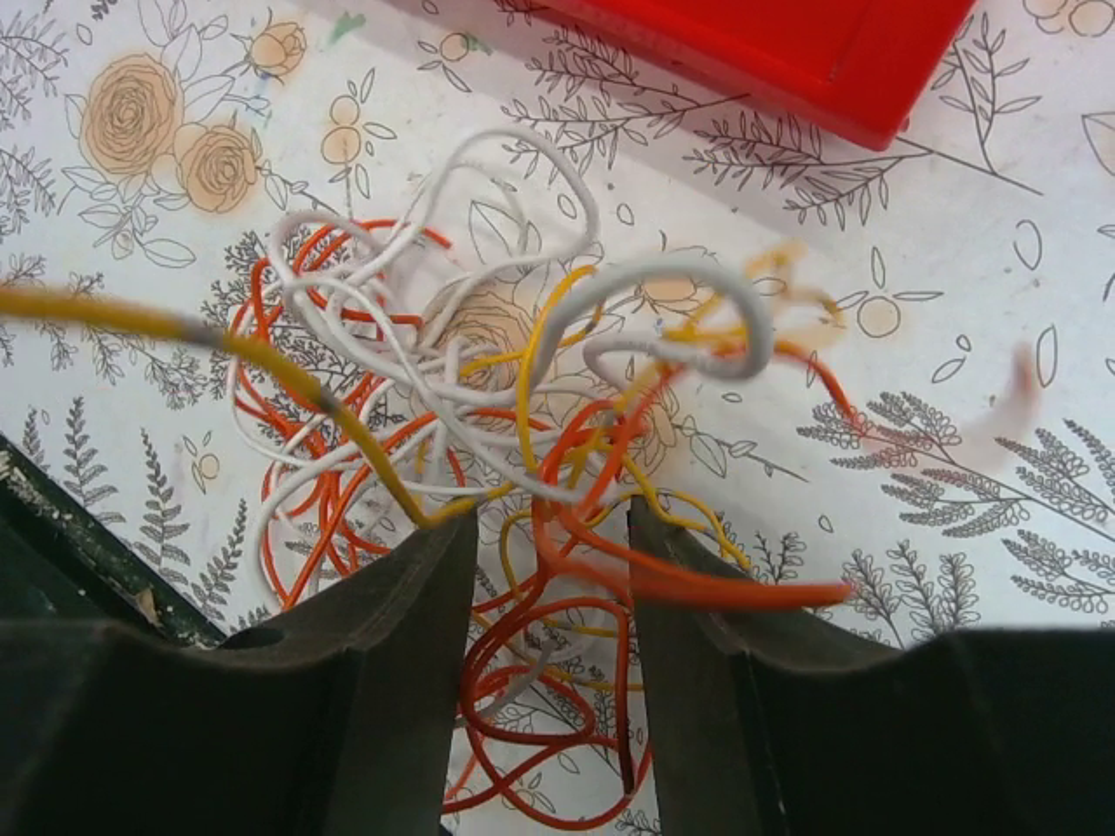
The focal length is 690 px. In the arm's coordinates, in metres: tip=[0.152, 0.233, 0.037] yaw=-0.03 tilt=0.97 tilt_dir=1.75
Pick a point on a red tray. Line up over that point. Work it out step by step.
Red tray: at (845, 65)
Where the gripper would land: (567, 510)
Offset right in the image ≈ 0.061 m
Offset up in the image ≈ 0.084 m
Image right, in the arm's axes = (cos(yaw), sin(yaw)) = (cos(-0.03), sin(-0.03)) = (1.000, -0.030)
Image up, in the arm's axes = (-sin(yaw), cos(yaw)) = (0.030, 1.000)
Move = offset right × image right + offset up × image up = 0.061 × (1.000, -0.030) + 0.084 × (0.030, 1.000) = (0.064, 0.082) m
Target = tip + move = (0.152, 0.233) + (0.064, 0.082) = (0.216, 0.315) m
Length of the move = √(0.064² + 0.082²) = 0.104 m
Lined up before the move (within 0.02 m)? 0.104 ≥ 0.02, so no
